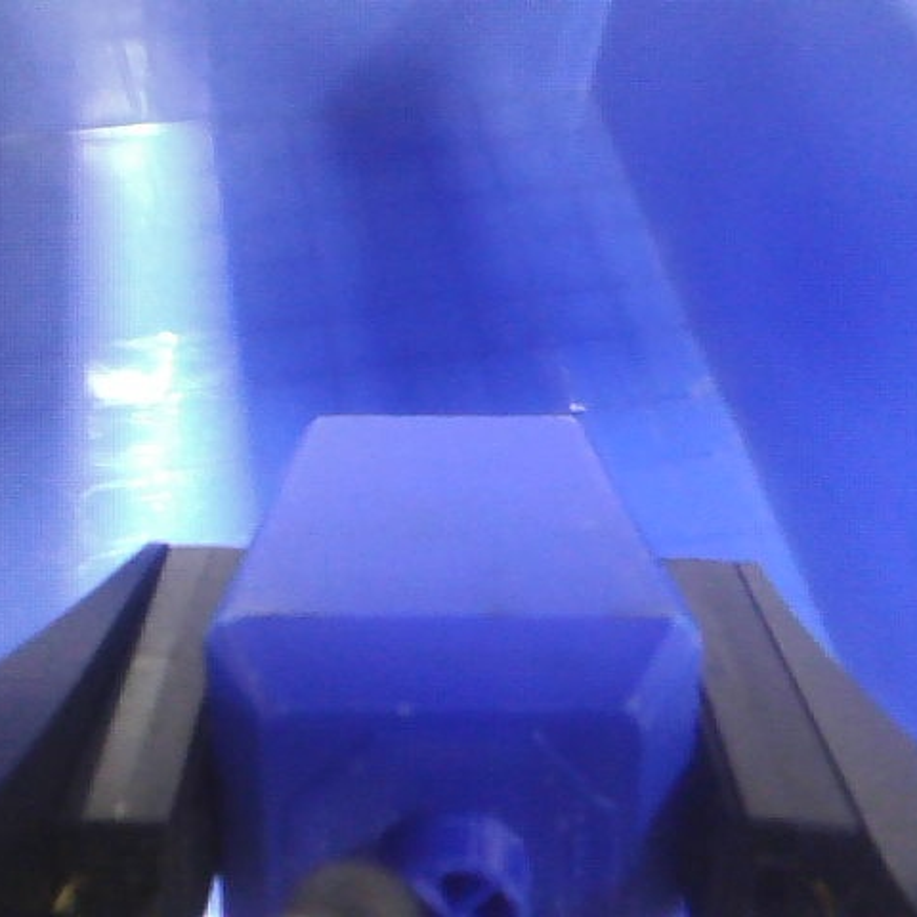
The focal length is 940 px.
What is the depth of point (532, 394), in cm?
38.0
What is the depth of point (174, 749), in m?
0.08
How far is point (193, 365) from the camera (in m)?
0.38
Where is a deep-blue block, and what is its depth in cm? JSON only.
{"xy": [453, 644], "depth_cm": 7.5}
